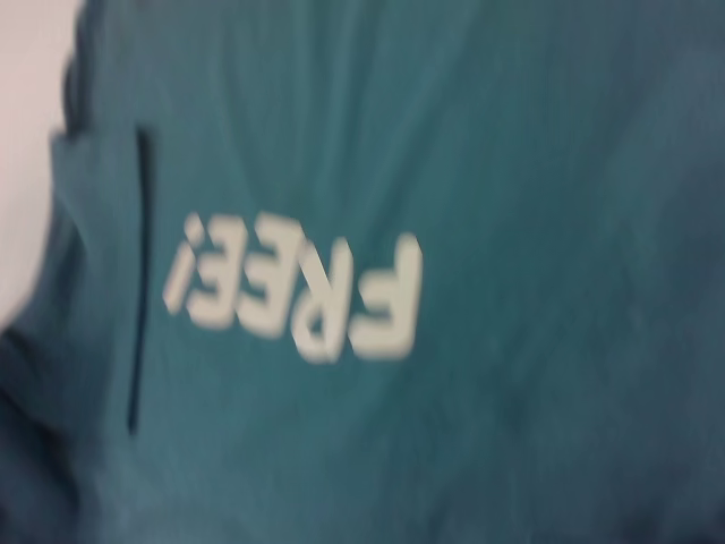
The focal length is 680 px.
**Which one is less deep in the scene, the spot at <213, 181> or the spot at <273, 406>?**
spot at <273, 406>

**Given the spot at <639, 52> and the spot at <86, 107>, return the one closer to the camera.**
spot at <639, 52>

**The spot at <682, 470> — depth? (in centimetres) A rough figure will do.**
21

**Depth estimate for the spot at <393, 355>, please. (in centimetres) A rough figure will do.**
29

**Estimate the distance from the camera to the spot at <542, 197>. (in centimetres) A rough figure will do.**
26

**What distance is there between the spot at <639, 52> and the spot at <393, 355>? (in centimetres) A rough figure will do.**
15

